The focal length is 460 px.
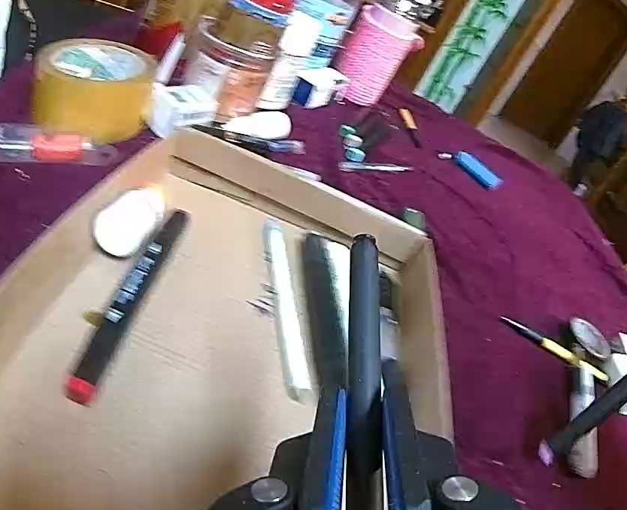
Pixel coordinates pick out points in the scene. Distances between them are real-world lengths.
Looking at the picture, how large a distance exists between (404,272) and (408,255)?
14 millimetres

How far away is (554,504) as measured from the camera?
0.24m

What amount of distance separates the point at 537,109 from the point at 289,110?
5.09 m

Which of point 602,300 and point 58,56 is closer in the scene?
point 58,56

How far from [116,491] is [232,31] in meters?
0.35

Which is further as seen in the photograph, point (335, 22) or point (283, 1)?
point (335, 22)

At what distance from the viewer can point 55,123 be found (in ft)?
1.01

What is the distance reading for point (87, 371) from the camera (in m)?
0.18

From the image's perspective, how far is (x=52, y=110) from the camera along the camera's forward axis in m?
0.30

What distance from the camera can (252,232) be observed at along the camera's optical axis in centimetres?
32.0

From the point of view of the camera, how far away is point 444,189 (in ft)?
1.78

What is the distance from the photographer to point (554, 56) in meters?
4.23

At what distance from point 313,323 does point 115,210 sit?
0.13 metres

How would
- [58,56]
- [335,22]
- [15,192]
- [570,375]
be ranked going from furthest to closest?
[335,22], [570,375], [58,56], [15,192]

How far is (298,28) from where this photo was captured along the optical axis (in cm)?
44.7

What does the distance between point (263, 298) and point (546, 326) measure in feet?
0.96

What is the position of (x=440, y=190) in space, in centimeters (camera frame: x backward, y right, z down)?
(-53.9, 15.1, -7.8)

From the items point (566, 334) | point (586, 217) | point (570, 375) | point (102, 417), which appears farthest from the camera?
point (586, 217)

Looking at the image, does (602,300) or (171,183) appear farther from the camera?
(602,300)

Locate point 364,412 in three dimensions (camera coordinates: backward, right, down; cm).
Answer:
(-11.2, 1.3, 4.0)

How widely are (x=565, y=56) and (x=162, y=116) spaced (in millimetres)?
5228

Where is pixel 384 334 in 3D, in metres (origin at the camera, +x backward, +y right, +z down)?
(-0.282, 0.044, 0.049)

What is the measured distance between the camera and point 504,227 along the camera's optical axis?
54.1 centimetres
